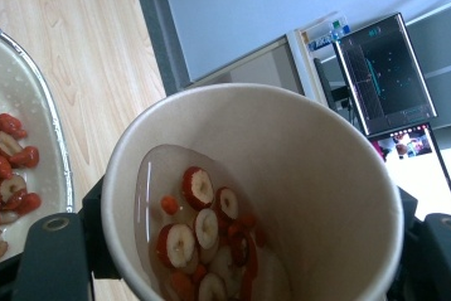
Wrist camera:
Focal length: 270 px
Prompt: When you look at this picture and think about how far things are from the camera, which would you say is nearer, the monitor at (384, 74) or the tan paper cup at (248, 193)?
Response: tan paper cup

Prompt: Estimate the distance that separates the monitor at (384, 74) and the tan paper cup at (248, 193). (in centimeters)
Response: 171.5

